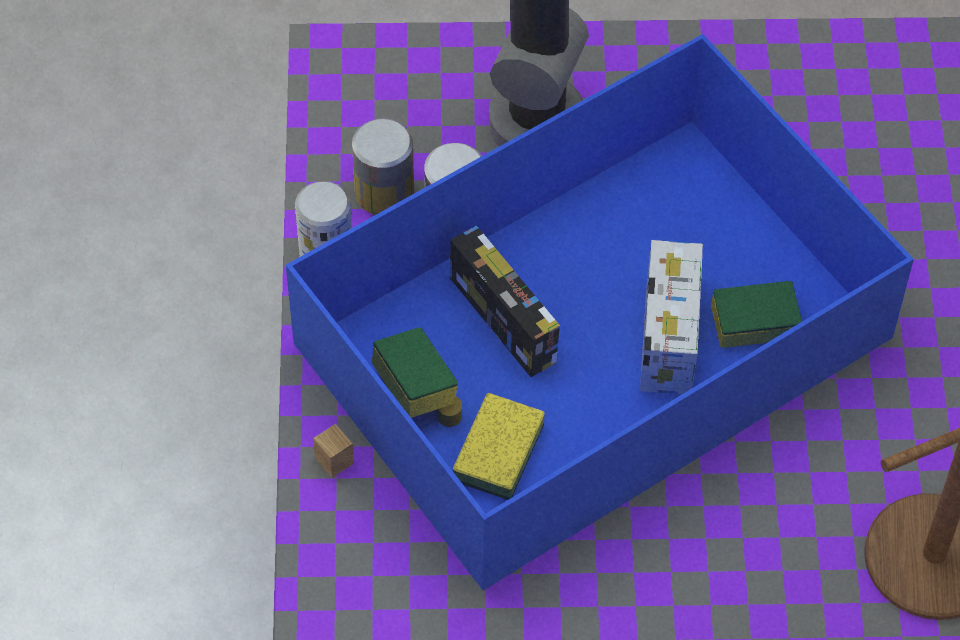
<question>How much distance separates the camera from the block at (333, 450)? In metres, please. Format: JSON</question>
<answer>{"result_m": 2.96}</answer>
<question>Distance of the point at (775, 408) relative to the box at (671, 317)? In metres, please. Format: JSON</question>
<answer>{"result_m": 0.17}</answer>
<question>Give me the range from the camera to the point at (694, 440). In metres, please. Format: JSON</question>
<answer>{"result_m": 2.97}</answer>
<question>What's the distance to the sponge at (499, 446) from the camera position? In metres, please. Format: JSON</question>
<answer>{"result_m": 2.99}</answer>
